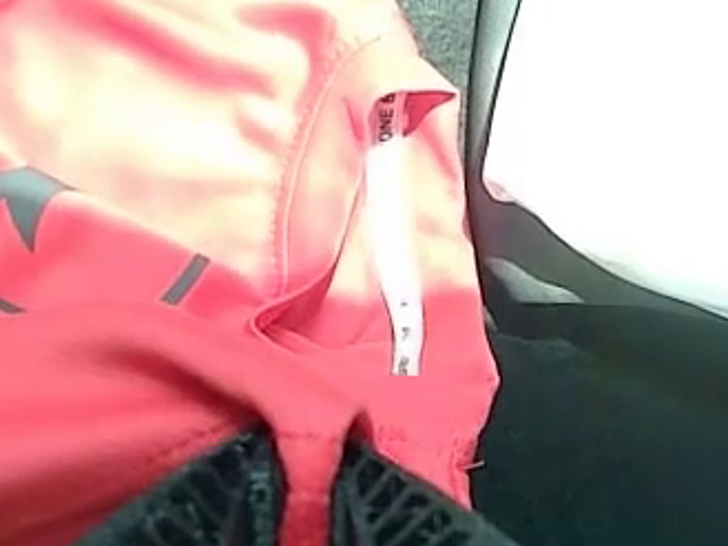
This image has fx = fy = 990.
1. Would you say the point at (x=560, y=323) sits under 68 cm away from the camera?
Yes
2. So how far away from us is the point at (x=649, y=175) in this picture? Measure in centimeters. A rough figure will do.
27 cm
3. Tell me if the point at (x=552, y=105) is nearer to the camera than 10 cm.
No
4. So how far is the point at (x=693, y=58) from the point at (x=687, y=160)? Measure in centimeters. A rough figure will do.
3 cm
